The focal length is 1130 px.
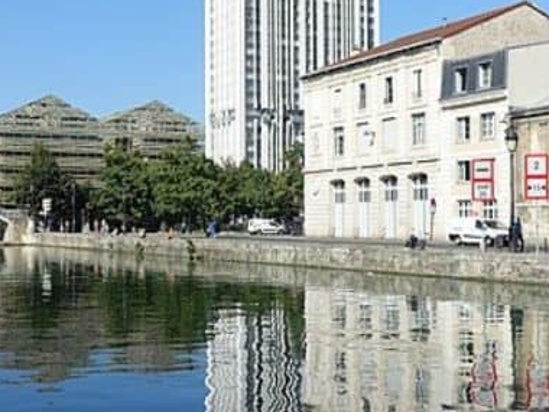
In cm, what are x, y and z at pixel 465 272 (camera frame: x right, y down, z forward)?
(683, 237, 4052)

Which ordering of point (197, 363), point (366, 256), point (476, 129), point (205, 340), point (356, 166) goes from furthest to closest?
1. point (356, 166)
2. point (476, 129)
3. point (366, 256)
4. point (205, 340)
5. point (197, 363)

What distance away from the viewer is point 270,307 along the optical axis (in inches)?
1147

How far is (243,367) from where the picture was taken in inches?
667

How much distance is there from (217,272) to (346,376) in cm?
3364

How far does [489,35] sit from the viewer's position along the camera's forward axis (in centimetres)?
6594

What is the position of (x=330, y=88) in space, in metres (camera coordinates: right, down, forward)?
(3.83, -8.10, 78.08)

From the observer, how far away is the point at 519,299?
104ft

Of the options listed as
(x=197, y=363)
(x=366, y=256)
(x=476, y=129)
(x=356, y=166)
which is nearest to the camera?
(x=197, y=363)

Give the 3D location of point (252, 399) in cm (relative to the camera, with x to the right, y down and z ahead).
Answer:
(-28, 239, 1389)

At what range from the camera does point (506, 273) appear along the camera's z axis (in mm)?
38368

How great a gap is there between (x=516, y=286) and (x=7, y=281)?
1948 centimetres

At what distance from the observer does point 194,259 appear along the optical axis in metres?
62.2

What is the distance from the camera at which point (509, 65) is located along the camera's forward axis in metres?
61.1

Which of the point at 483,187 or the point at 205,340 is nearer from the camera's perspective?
the point at 205,340

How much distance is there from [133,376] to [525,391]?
5450mm

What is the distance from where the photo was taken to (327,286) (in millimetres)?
38301

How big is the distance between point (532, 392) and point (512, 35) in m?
54.4

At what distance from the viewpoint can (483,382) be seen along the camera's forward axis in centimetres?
1538

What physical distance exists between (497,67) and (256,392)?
50130mm

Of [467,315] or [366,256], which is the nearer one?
[467,315]

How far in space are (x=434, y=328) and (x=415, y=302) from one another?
747 centimetres

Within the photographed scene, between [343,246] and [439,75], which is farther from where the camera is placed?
[439,75]
